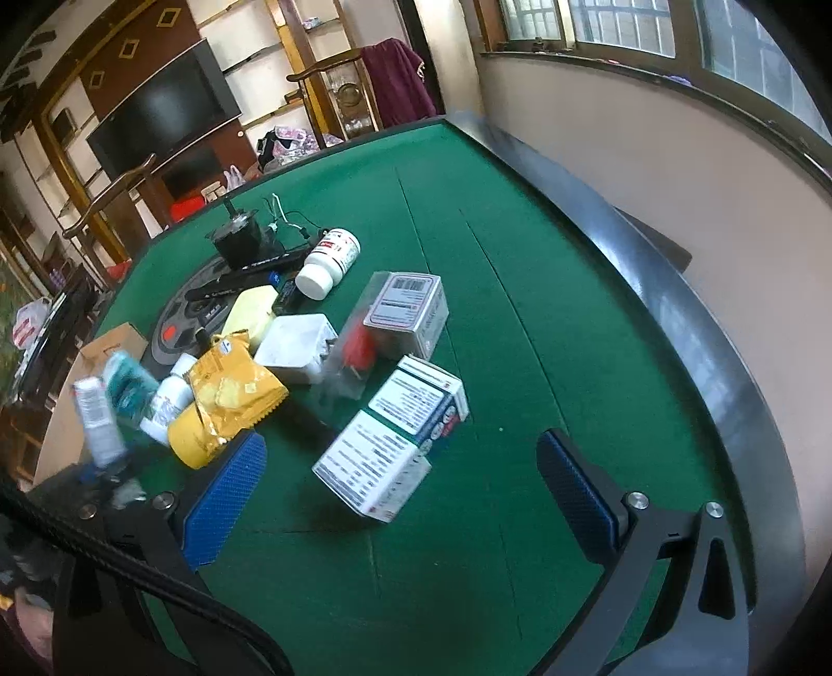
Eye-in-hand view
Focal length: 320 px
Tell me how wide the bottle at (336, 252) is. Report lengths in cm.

~3.3 cm

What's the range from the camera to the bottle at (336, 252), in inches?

~9.9 in

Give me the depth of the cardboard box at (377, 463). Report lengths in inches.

~5.1 in

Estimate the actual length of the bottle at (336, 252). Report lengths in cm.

~6.6 cm

